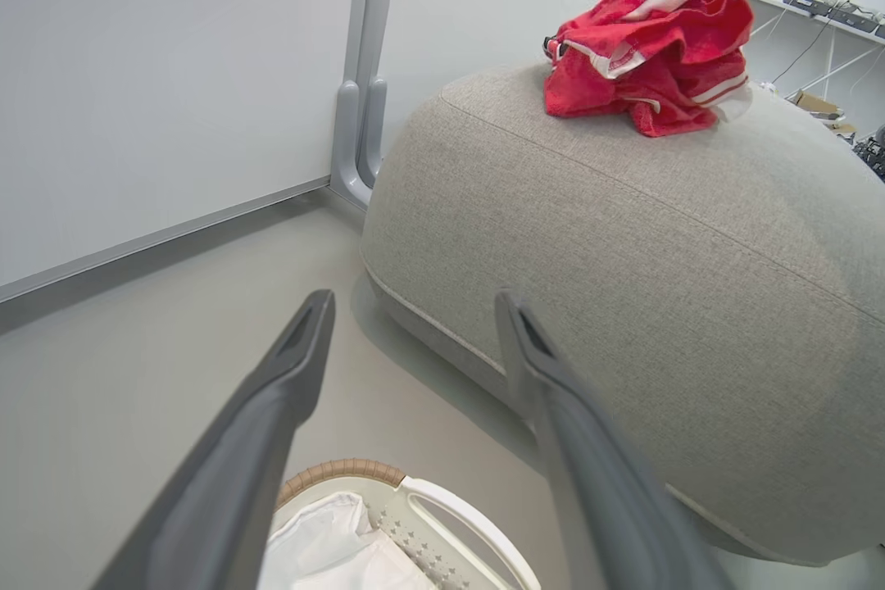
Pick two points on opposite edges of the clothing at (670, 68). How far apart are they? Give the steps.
Actual size ≈ 15.1 cm
Edge pixels: (552, 68), (745, 68)
Apparent size = 745 - 552 = 193 px
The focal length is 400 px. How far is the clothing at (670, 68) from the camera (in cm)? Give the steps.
Distance from the camera = focal length · actual size / apparent size = 400 · 15.1 / 193 = 31.3 cm
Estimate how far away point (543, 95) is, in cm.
36.7
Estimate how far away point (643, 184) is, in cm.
30.7
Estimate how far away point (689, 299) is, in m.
0.29
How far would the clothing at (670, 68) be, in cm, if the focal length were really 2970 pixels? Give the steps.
Distance from the camera = focal length · actual size / apparent size = 2970 · 15.1 / 193 = 232.4 cm
